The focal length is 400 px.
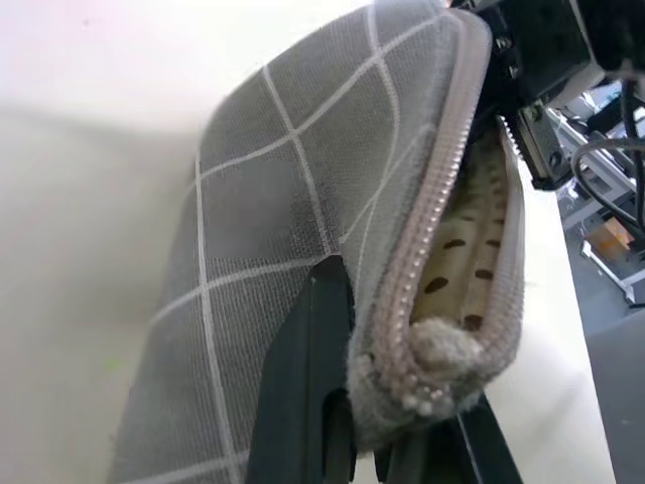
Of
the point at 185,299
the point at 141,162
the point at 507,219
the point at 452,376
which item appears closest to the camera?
the point at 452,376

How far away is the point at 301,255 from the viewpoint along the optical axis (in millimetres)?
102

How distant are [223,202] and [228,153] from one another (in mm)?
18

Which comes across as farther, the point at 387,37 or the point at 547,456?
the point at 547,456

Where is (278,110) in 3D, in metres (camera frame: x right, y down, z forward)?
(-0.013, -0.041, 0.122)

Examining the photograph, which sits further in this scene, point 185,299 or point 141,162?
point 141,162

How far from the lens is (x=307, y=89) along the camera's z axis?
0.12 metres

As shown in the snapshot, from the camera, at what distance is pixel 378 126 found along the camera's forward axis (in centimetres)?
9.6

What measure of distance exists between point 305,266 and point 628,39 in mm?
136

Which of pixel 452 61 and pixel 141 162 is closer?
pixel 452 61

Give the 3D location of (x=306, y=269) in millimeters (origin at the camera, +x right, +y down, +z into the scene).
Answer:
(-4, 6, 99)

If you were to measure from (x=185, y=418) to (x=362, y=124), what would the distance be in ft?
0.27

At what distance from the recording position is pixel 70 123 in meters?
0.15

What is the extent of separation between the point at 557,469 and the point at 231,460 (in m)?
0.19

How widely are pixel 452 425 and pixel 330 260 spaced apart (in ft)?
0.13

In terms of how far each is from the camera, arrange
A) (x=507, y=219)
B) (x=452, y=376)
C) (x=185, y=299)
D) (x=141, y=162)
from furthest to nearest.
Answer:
(x=141, y=162) > (x=185, y=299) > (x=507, y=219) > (x=452, y=376)

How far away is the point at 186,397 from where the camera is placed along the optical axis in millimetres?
91

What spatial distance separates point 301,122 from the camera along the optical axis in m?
0.12

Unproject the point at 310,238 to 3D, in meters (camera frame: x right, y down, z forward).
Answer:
(-0.003, -0.002, 0.104)

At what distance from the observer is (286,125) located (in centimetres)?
12.0

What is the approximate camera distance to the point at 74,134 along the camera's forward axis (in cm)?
15.3

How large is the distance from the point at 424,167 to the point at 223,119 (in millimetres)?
90

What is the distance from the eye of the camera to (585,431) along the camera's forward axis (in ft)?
0.73
